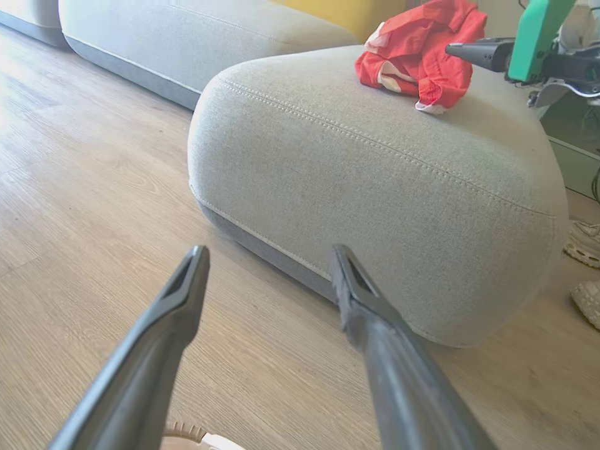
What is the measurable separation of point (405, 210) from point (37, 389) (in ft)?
1.75

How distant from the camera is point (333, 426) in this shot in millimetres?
442

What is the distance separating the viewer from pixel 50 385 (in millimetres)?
386

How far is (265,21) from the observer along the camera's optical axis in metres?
0.84

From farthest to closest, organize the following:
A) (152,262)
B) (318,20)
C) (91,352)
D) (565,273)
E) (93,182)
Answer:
(318,20) > (565,273) > (93,182) > (152,262) > (91,352)

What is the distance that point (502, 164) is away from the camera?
37.2 centimetres

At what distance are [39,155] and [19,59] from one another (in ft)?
2.48

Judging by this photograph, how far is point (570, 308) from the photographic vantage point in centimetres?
77.2

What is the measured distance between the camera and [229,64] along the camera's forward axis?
0.85m

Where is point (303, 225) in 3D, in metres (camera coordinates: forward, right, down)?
(0.465, 0.004, 0.000)

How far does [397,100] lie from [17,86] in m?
1.24

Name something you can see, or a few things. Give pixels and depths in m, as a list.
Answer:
- seat (369, 175): 0.389 m
- red garment (419, 57): 0.428 m

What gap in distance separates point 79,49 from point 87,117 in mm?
496

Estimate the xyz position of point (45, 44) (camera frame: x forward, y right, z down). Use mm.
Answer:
(1244, -1155, -820)

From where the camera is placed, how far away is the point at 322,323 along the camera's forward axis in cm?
56.4

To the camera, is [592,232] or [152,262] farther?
[592,232]

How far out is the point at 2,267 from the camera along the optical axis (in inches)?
19.00
